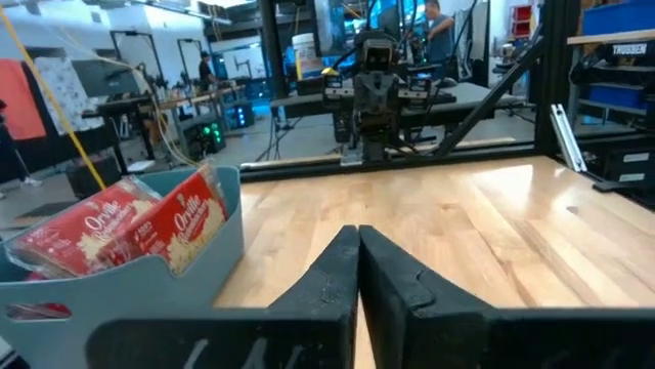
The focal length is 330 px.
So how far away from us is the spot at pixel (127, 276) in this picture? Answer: 25.6 cm
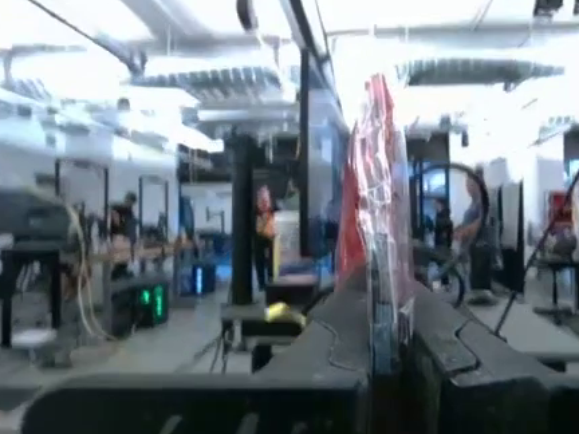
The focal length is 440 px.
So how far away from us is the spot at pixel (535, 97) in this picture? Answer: 444.9 cm
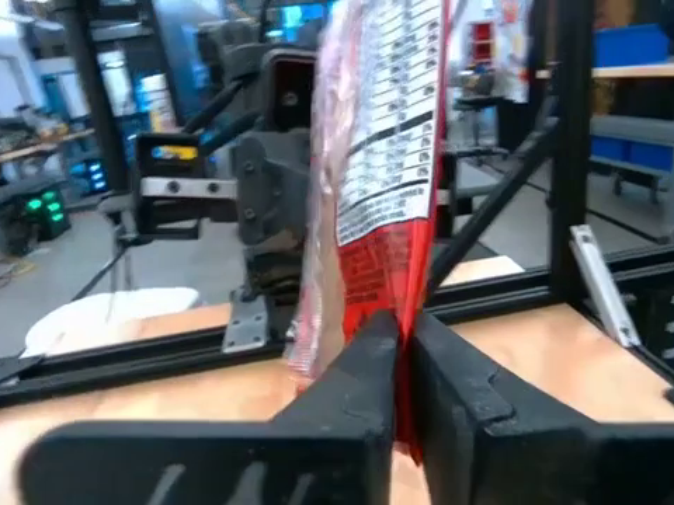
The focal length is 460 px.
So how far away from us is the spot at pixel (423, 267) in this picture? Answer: 10.3 cm
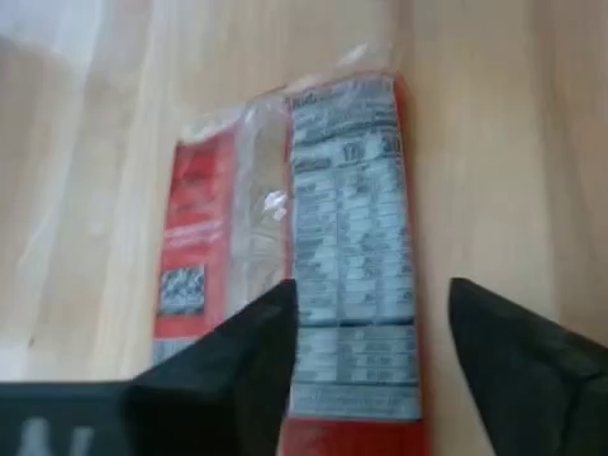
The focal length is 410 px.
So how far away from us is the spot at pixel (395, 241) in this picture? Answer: 12.9 cm
